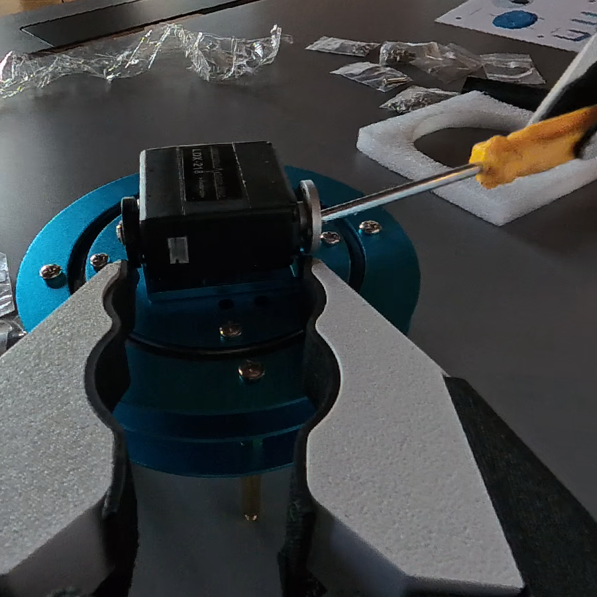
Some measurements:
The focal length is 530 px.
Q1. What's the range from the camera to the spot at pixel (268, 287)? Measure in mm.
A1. 149 mm

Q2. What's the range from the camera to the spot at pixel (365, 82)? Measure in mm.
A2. 469 mm

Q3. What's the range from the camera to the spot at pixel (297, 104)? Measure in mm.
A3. 438 mm

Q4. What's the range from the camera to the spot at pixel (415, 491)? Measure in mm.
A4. 75 mm

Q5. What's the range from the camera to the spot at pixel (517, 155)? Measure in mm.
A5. 199 mm

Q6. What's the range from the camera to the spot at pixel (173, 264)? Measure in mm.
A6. 137 mm

